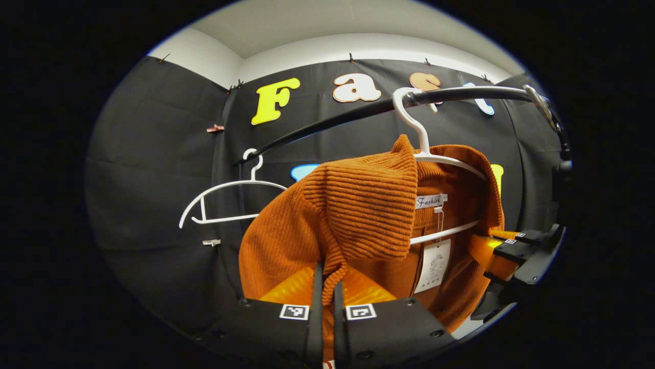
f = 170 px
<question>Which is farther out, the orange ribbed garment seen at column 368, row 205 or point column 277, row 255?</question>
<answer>Point column 277, row 255.</answer>
